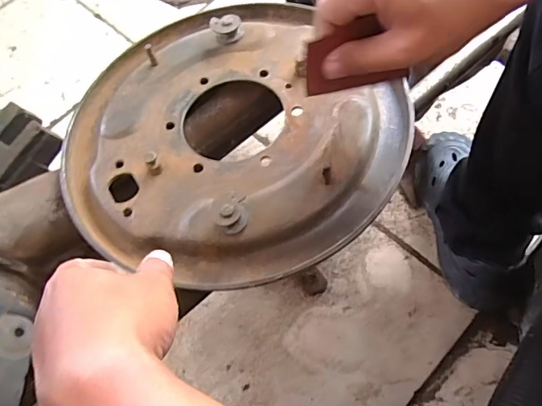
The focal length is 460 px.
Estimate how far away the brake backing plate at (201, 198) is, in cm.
40.6
